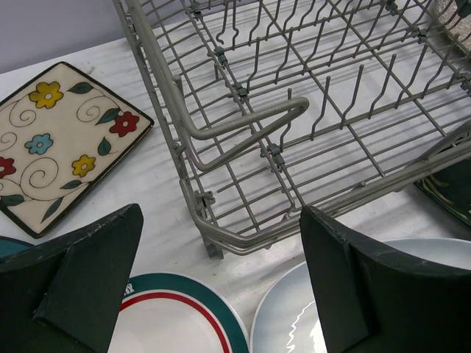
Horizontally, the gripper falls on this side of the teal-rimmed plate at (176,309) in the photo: right
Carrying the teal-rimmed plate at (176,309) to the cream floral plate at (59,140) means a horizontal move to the left in the frame.
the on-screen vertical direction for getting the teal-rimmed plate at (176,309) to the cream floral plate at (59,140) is up
